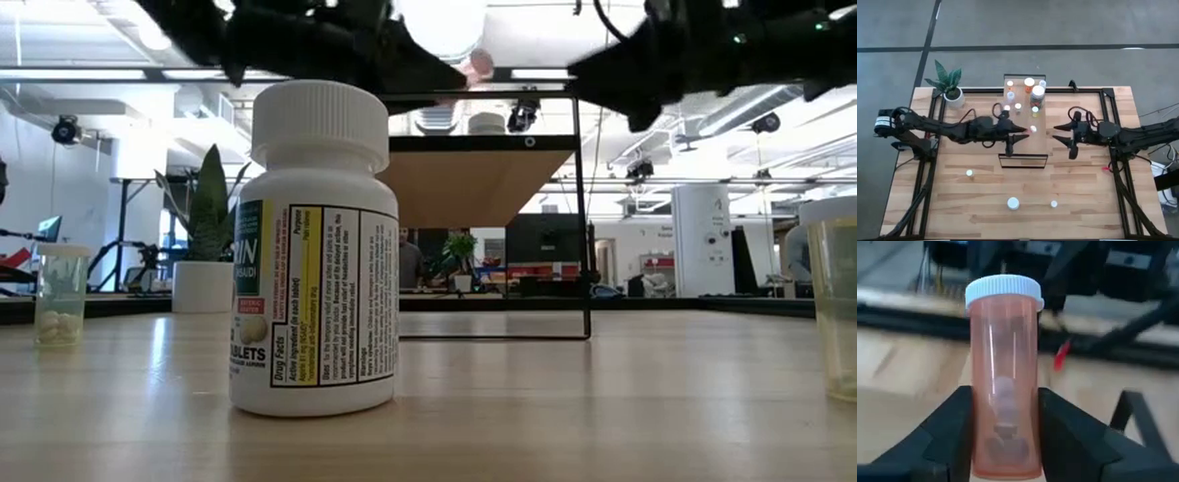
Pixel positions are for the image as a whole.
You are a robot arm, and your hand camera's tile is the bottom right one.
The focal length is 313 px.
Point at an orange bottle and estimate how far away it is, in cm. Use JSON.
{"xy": [1004, 353], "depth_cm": 9.5}
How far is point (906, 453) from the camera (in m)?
0.06
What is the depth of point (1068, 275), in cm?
20.4
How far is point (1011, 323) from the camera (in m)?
0.10
